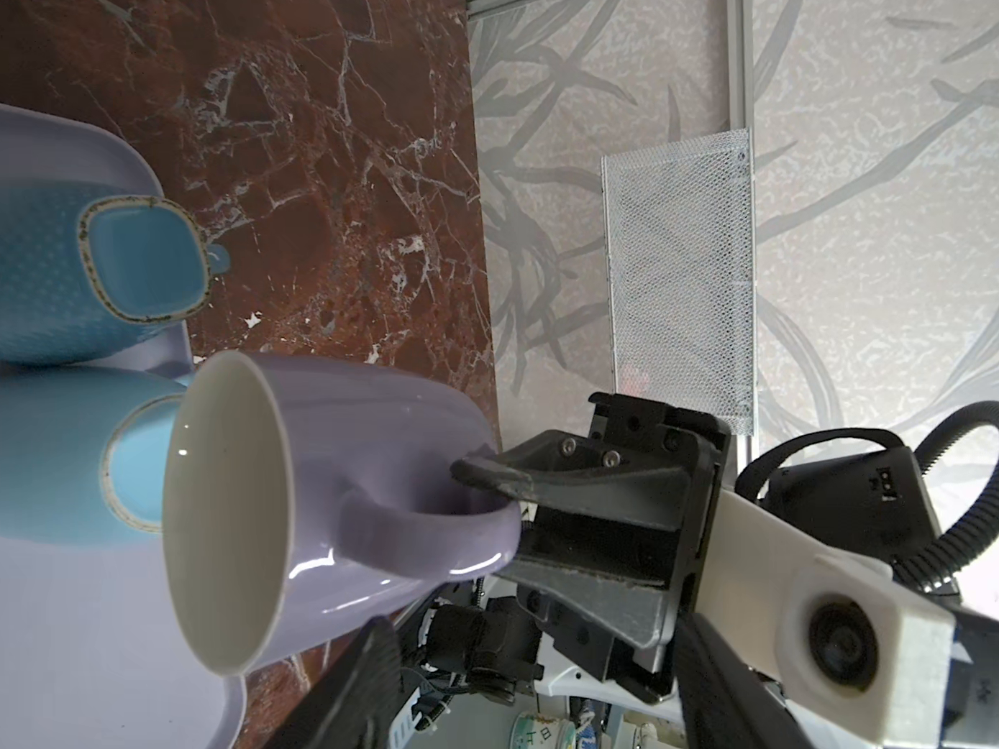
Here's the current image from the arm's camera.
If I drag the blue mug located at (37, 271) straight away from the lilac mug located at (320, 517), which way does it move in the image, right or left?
left
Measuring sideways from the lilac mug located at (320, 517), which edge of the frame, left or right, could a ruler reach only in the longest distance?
right
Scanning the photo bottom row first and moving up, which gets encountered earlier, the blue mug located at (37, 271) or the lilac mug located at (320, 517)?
the lilac mug
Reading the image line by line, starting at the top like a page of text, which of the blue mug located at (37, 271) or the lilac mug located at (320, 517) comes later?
the lilac mug
